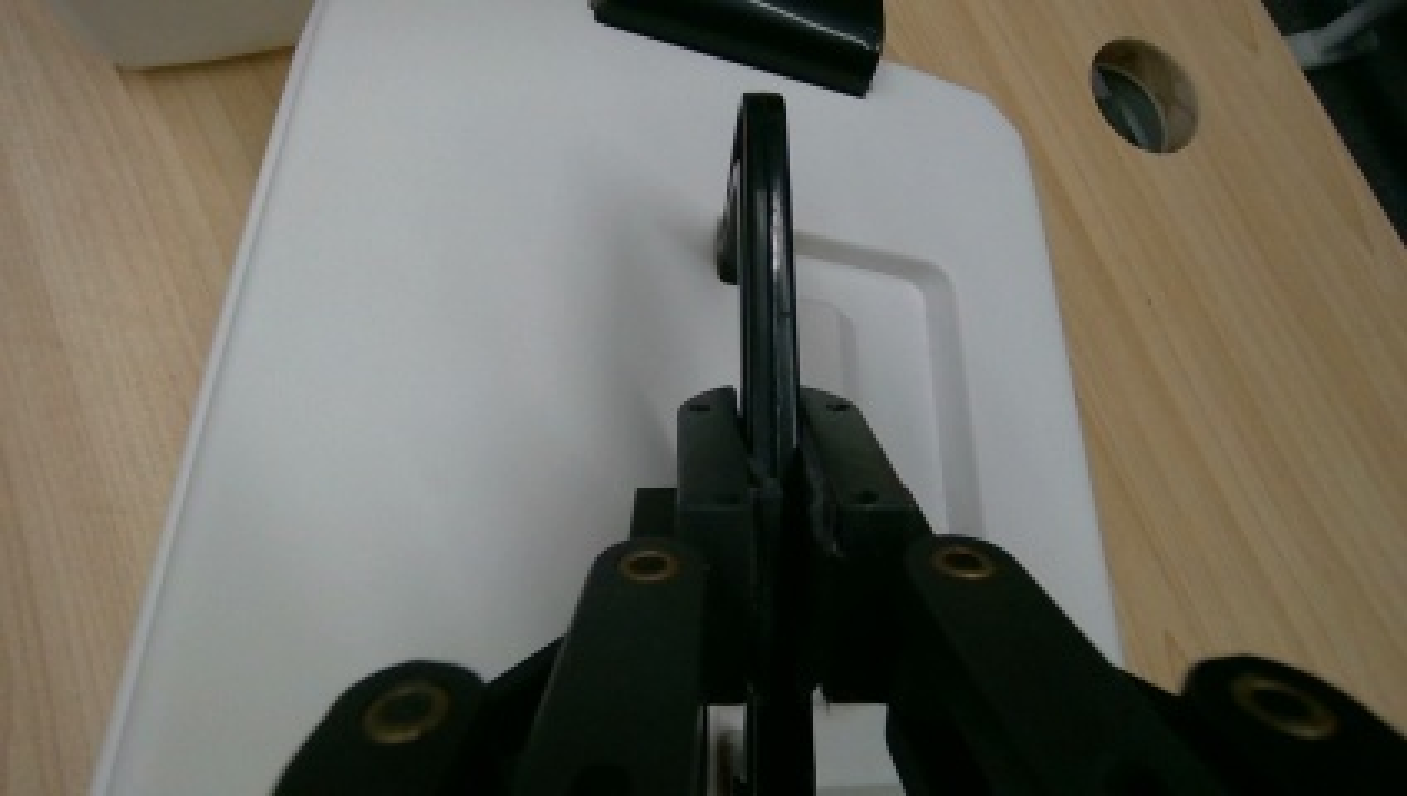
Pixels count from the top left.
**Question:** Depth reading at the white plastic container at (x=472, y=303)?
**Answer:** 7.2in

